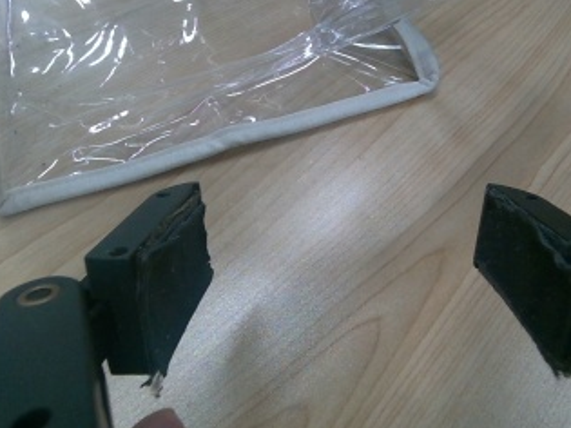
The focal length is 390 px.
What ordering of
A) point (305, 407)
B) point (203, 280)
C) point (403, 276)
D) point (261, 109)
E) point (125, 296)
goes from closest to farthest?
point (125, 296), point (203, 280), point (305, 407), point (403, 276), point (261, 109)

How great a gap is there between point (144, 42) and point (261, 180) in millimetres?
106

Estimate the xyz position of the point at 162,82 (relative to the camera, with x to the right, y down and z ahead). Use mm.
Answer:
(-60, -65, 199)

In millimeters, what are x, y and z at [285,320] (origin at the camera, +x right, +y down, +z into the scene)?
(0, 39, 144)

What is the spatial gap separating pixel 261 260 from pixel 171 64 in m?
0.117

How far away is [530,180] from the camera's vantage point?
0.558 ft

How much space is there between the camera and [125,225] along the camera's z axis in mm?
85

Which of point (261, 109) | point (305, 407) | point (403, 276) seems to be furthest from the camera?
point (261, 109)

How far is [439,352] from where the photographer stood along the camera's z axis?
5.38 inches

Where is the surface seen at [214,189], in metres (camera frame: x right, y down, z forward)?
(-0.030, -0.010, 0.171)

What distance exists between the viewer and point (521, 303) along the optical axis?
3.41 inches

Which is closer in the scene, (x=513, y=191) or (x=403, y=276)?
(x=513, y=191)

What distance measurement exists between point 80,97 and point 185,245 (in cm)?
13.7

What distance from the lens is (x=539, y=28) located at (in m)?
0.220

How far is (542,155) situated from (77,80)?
0.744 ft

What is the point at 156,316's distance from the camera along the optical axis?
80 mm

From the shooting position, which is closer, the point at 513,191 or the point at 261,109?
the point at 513,191

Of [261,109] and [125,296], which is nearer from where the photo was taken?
[125,296]

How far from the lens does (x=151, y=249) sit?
0.258 ft

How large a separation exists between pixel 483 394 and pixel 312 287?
70 millimetres

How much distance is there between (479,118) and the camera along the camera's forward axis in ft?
0.615

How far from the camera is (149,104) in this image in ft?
0.630
